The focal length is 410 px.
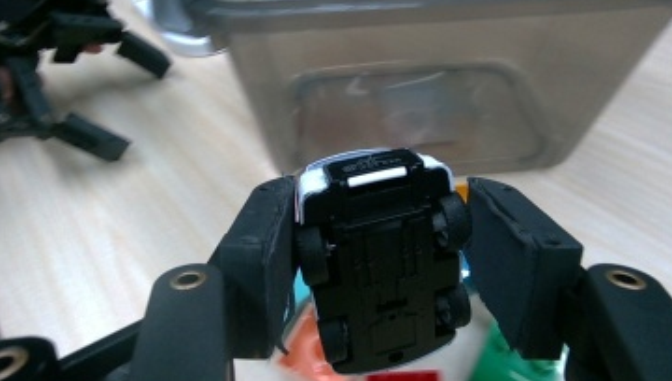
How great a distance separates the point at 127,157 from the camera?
0.956 feet

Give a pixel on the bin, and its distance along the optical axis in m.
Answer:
(435, 77), 0.185 m

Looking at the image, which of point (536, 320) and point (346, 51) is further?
point (346, 51)

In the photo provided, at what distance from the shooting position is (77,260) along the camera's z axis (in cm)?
24.0

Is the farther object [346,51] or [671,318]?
[346,51]

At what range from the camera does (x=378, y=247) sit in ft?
0.303

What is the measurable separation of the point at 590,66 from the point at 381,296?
164 millimetres

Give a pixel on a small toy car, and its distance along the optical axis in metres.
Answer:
[381,273], 0.094 metres

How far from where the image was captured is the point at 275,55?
171 millimetres

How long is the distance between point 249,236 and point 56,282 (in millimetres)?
216

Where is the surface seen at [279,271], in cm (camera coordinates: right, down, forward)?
(-1.1, 1.5, 7.8)

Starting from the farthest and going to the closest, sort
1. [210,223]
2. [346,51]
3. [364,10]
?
1. [210,223]
2. [346,51]
3. [364,10]

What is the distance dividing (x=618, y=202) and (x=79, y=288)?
1.045 ft

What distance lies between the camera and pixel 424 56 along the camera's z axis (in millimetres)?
174

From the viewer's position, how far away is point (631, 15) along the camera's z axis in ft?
0.528

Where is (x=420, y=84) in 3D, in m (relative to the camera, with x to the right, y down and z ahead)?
(0.040, -0.050, 0.188)

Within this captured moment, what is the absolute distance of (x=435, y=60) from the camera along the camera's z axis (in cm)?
17.6

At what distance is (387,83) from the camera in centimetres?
18.7

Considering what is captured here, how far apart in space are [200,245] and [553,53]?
210 millimetres
